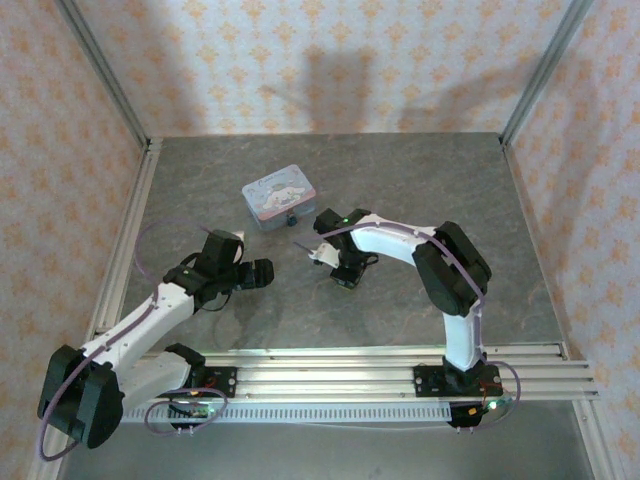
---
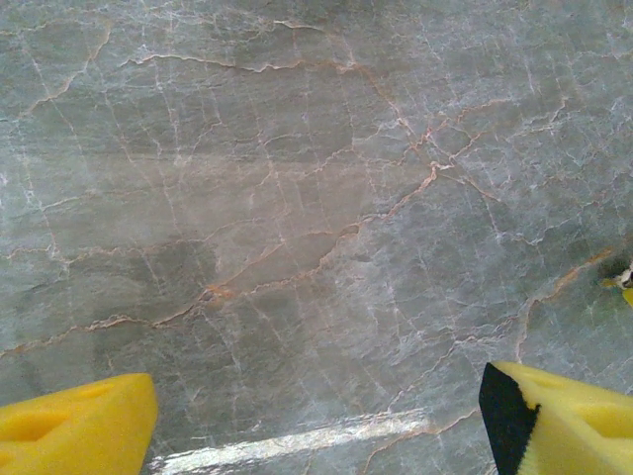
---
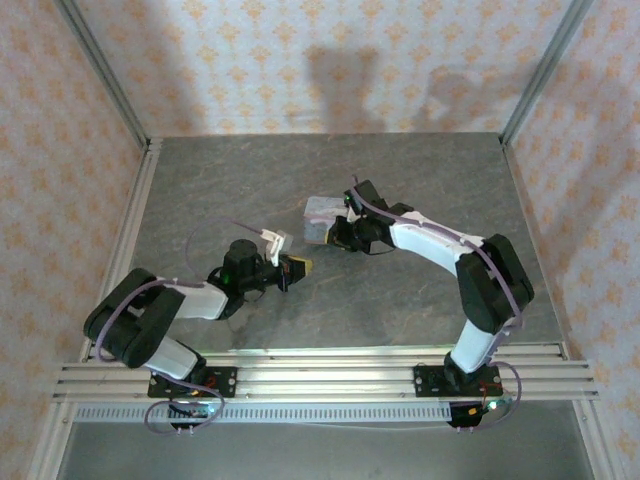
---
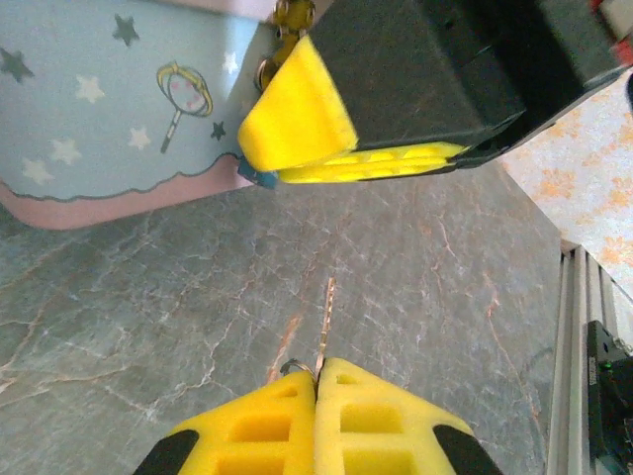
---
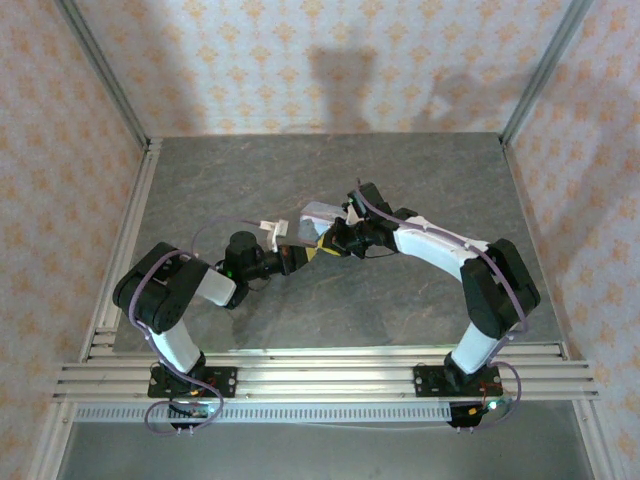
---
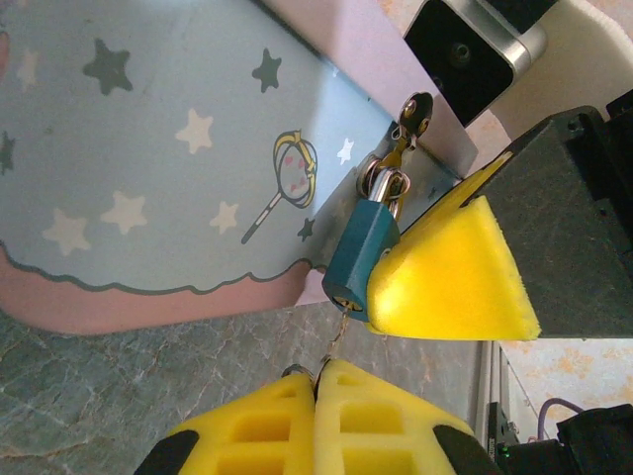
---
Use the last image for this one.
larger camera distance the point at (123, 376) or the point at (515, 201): The point at (123, 376).
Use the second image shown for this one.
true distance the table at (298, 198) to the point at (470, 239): 3.8in.
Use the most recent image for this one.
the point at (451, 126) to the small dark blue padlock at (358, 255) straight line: 2.4in.
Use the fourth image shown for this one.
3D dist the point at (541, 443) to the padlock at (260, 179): 11.2in.
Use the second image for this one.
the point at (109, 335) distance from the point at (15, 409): 3.0in.
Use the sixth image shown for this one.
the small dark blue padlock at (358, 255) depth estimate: 3.6in.
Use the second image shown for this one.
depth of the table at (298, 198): 6.9in.
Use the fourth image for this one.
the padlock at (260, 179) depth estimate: 5.4in.
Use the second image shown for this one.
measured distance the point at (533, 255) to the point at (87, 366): 8.8in.
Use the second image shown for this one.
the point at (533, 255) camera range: 8.6in.
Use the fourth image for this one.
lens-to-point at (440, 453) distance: 2.2in.
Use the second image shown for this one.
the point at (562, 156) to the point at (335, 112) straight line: 5.7in.
